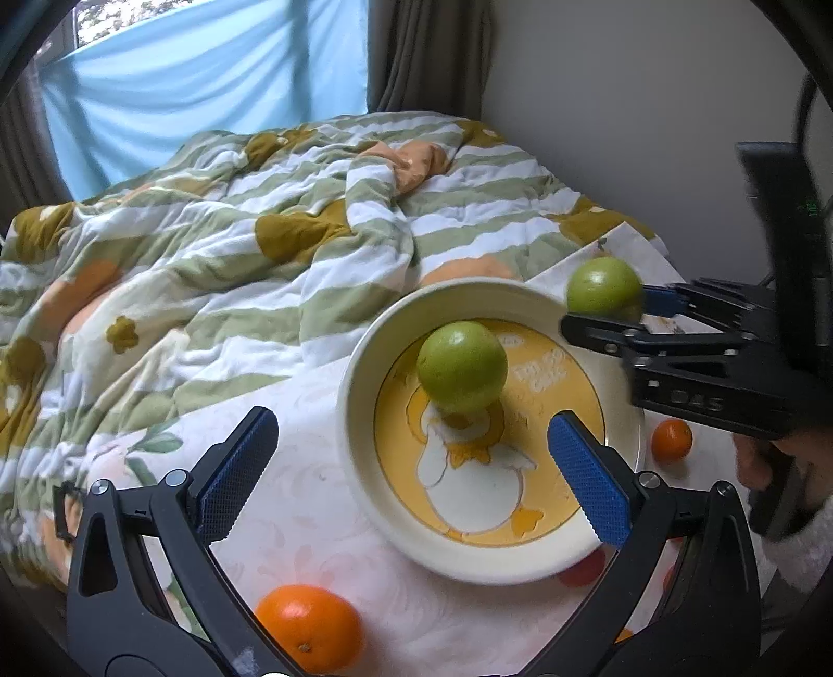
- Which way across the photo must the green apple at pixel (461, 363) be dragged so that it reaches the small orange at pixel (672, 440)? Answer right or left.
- Right.
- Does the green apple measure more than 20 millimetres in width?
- Yes.
